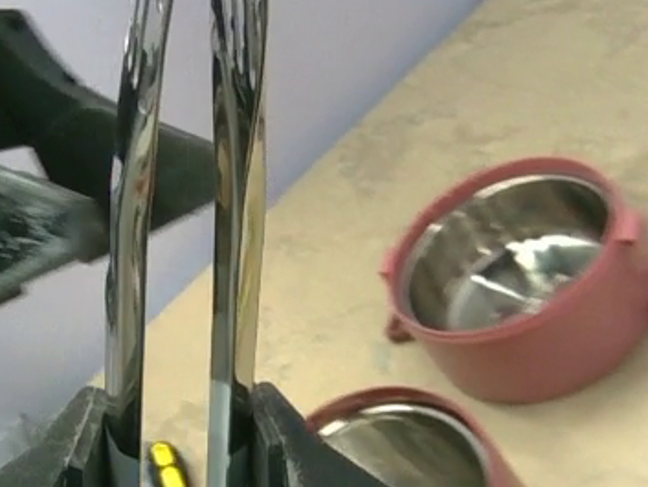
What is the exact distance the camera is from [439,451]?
41.1 centimetres

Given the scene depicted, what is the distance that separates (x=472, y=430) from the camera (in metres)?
0.376

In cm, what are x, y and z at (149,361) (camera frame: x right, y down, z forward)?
(-17.0, 11.4, 75.7)

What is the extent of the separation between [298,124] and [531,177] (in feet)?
1.171

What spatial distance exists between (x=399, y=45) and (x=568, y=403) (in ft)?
1.656

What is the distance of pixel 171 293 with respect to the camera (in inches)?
32.29

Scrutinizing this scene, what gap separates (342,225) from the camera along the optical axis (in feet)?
2.412

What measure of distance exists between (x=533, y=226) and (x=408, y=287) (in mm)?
93

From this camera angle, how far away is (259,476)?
0.109 metres

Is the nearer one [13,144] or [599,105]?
[13,144]

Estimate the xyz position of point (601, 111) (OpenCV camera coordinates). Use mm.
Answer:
(205, -99, 647)

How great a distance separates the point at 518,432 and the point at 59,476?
422 millimetres

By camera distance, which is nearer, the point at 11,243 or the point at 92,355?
the point at 11,243

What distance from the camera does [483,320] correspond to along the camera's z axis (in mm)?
551

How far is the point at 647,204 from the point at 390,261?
166 mm

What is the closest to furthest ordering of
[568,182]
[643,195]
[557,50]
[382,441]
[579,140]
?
[382,441], [568,182], [643,195], [579,140], [557,50]

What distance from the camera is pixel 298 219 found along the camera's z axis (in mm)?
785

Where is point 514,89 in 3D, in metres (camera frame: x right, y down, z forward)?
(0.161, -0.133, 0.734)

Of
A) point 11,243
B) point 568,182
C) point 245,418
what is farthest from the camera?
point 568,182

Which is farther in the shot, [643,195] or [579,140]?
[579,140]

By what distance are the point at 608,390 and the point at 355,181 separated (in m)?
0.361

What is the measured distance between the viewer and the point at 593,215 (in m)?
0.511

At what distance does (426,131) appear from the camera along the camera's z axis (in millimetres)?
765
